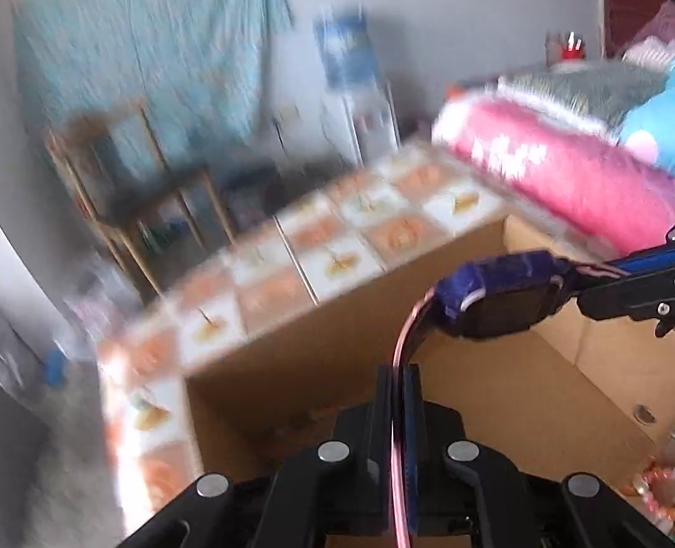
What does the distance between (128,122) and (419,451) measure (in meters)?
1.84

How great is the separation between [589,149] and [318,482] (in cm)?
59.1

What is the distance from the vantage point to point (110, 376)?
17.98 inches

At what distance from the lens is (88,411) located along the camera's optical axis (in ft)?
3.39

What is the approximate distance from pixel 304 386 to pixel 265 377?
0.126 ft

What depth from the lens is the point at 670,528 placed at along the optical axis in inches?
5.86

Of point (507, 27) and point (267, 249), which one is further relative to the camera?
point (507, 27)

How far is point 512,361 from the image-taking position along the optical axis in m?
0.31

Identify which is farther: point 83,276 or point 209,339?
point 83,276

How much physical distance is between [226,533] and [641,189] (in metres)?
0.54

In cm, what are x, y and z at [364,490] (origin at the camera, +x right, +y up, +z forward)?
(0.4, -4.6, 7.3)

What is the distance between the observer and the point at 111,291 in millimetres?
1271

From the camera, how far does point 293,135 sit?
1820 mm

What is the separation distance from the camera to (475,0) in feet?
5.39

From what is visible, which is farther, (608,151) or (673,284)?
(608,151)

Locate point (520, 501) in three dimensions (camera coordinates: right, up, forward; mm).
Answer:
(33, -43, 57)

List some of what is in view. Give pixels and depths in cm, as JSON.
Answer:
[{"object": "purple watch", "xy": [493, 304], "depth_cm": 12.5}, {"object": "open cardboard box", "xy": [345, 323], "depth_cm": 29.6}]

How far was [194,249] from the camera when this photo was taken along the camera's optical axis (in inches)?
63.39
